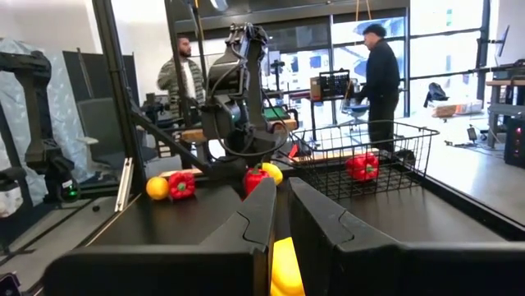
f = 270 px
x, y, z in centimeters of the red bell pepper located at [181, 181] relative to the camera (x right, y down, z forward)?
-21.3, 8.4, 68.9
